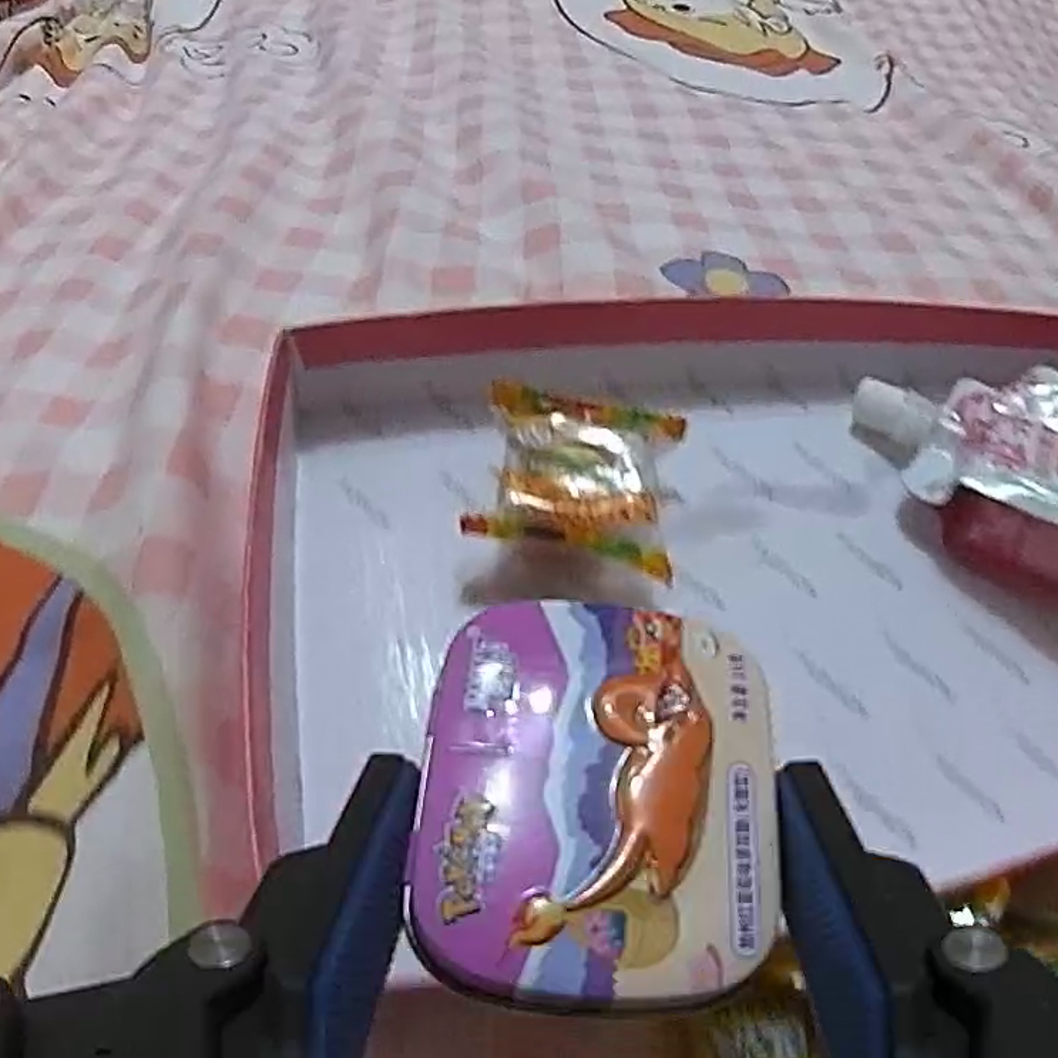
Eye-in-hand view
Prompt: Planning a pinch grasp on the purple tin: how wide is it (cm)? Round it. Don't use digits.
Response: five centimetres

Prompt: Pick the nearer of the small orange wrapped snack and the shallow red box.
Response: the shallow red box

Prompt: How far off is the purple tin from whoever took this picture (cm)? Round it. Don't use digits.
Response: eleven centimetres

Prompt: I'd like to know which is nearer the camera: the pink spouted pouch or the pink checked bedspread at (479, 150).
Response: the pink spouted pouch

